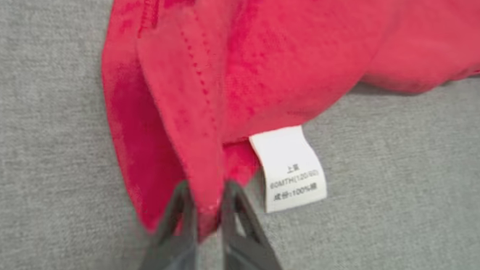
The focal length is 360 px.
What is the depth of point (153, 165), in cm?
11.4
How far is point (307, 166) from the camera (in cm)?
13.3
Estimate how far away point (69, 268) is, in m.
0.098
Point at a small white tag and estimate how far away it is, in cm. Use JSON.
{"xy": [295, 180], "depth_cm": 13.1}
